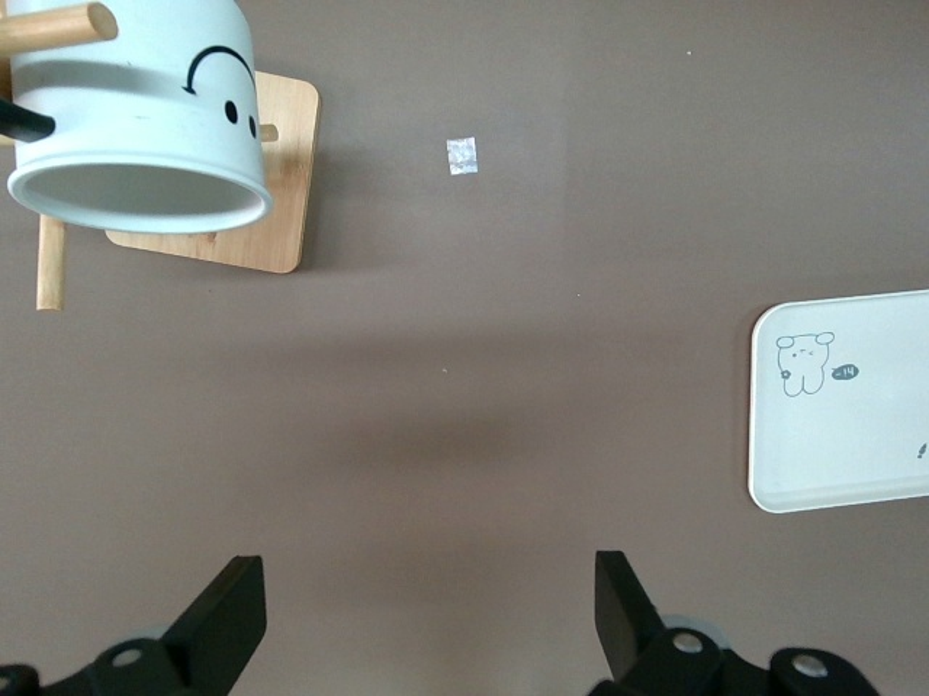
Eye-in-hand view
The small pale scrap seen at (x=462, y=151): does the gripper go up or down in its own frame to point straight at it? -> up
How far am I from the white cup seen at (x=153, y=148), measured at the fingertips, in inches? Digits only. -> 6.8
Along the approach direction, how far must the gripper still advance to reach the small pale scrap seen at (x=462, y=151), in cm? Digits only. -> 34.3
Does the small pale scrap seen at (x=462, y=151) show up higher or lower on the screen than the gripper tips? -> higher
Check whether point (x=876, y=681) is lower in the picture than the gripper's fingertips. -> yes
